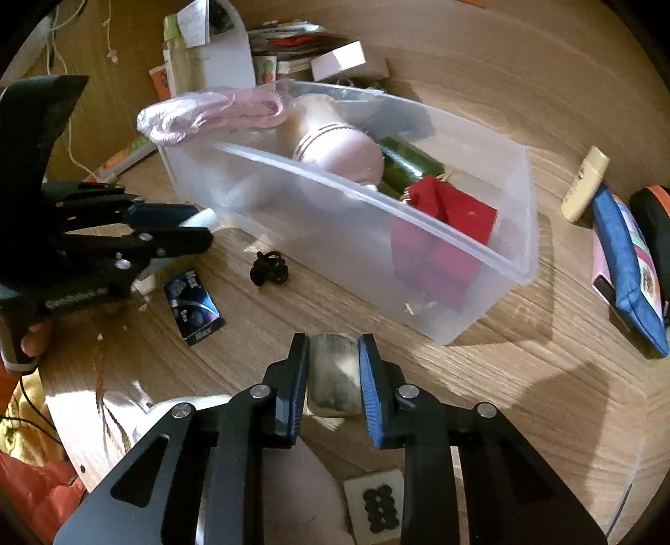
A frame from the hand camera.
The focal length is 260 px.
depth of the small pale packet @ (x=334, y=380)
The depth is 4.2 in.
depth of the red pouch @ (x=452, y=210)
The depth is 6.0 in.
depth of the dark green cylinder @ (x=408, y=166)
The depth is 6.9 in.
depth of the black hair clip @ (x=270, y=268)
The depth is 5.9 in.
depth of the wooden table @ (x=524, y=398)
The depth is 4.3 in.
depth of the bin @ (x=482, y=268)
The depth is 3.2 in.
